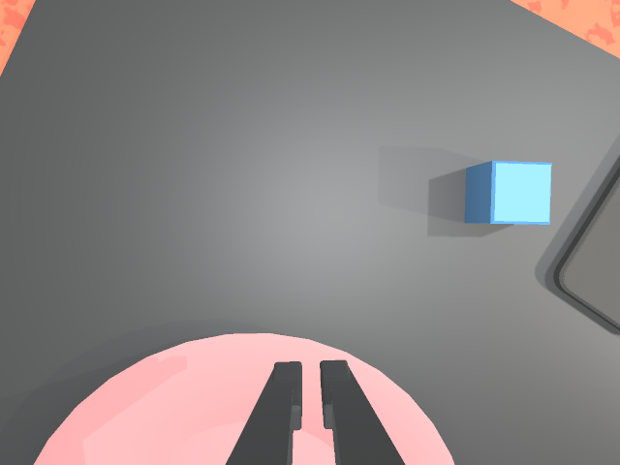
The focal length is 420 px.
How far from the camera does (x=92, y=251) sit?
226mm

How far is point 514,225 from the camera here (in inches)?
9.72

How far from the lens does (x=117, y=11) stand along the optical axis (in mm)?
224

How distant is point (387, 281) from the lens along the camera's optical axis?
24.1cm

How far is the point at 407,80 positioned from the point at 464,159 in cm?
5.5

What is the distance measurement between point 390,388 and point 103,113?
0.211m

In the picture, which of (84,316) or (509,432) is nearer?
(84,316)

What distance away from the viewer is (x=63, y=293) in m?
0.225

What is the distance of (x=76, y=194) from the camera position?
22.4 centimetres

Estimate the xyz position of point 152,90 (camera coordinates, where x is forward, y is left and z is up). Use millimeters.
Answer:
(227, 84, 76)

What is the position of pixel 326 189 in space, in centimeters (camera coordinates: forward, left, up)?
(23.6, -0.9, 2.4)

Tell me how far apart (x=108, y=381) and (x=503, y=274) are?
0.222 metres

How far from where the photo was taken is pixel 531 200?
0.214 metres

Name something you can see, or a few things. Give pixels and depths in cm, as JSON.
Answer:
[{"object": "cube", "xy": [508, 193], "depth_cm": 21.3}]

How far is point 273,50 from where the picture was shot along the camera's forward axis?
232 millimetres

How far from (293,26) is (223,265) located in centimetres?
13.6
